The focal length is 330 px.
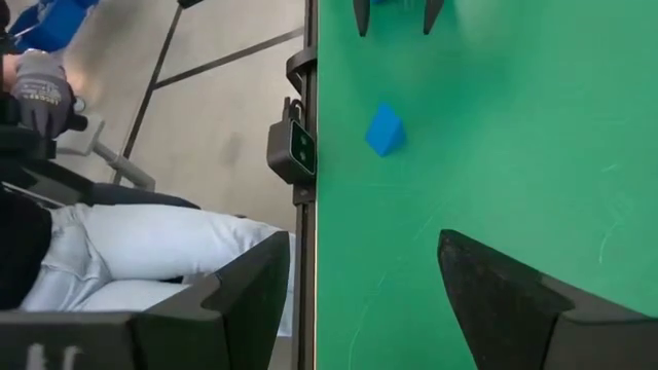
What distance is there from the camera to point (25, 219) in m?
0.581

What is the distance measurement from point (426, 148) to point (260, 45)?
5.991 feet

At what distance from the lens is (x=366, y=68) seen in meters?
0.361

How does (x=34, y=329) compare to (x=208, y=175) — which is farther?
(x=208, y=175)

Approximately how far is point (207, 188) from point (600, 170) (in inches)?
59.35

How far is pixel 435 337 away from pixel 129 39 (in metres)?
3.233

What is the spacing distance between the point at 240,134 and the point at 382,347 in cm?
150.1

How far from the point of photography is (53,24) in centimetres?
239.9

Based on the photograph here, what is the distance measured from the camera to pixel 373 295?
255 mm

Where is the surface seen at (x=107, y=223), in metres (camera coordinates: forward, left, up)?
(0.675, 0.458, -0.074)

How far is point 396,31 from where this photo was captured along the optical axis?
1.208 feet

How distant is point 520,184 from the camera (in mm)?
249

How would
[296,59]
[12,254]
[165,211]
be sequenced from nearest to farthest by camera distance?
[296,59]
[12,254]
[165,211]

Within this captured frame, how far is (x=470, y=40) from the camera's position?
1.065 feet

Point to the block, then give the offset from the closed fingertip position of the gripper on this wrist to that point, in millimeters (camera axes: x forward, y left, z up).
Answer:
(384, 130), offset (195, -39, 71)

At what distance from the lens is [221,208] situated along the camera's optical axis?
4.729 ft

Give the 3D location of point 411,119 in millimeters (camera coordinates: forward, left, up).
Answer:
(310, -77, 64)

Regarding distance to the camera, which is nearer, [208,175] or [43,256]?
[43,256]
